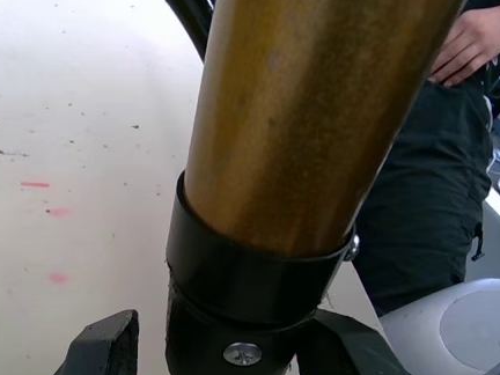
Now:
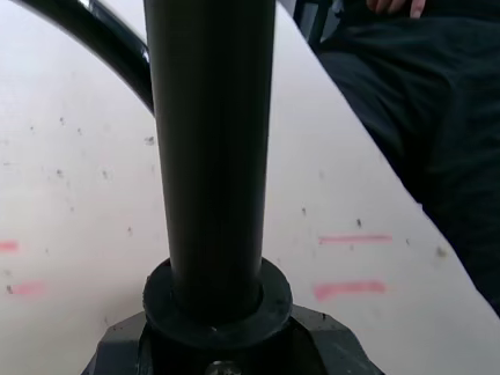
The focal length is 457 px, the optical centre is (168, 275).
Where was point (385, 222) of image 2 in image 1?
hidden
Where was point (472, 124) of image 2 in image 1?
hidden
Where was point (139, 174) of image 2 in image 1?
[129, 148]
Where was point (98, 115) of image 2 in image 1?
[97, 103]
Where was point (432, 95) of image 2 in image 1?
hidden
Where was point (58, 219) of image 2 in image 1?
[75, 171]
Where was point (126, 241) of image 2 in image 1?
[124, 190]
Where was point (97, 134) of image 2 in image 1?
[97, 118]
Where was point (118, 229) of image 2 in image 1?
[118, 182]
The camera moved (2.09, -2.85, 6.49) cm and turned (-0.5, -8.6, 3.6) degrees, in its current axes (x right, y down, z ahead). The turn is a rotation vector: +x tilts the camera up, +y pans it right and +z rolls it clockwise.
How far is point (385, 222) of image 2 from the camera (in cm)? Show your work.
In image 1: hidden, so can't triangulate
Estimated depth ≈ 15.1 cm
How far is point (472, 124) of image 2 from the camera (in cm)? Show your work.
In image 1: hidden, so can't triangulate
Estimated depth ≈ 54.1 cm
